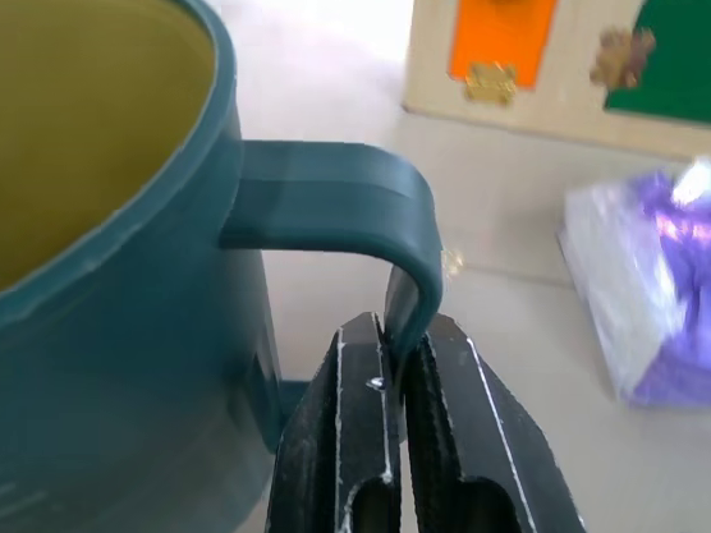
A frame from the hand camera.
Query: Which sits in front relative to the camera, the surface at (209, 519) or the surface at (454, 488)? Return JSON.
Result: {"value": "surface at (454, 488)"}
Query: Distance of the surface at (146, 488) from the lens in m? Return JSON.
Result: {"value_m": 0.075}
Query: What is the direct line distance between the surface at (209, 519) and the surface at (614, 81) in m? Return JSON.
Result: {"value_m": 0.261}
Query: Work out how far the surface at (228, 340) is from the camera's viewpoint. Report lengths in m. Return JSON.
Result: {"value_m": 0.073}
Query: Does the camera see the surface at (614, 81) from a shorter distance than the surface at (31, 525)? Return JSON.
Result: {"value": false}
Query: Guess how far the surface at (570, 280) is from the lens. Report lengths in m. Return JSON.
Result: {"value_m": 0.214}
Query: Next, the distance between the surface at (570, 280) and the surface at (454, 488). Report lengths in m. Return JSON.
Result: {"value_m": 0.175}
